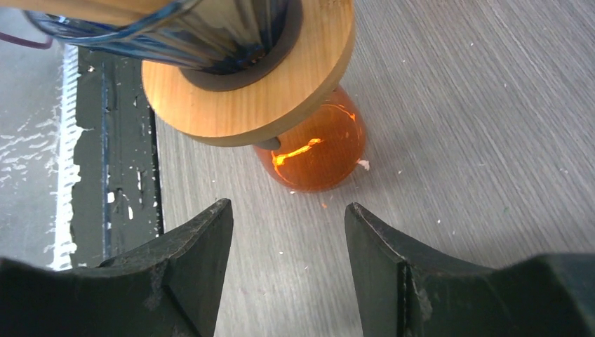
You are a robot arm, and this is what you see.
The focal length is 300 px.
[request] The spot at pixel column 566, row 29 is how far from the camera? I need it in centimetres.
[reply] 22.7
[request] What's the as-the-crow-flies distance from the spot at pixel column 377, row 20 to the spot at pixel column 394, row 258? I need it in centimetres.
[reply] 26.3
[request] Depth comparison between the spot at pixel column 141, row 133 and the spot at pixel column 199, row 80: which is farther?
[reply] spot at pixel column 141, row 133
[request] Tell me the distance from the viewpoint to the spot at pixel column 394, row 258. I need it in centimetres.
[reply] 8.0
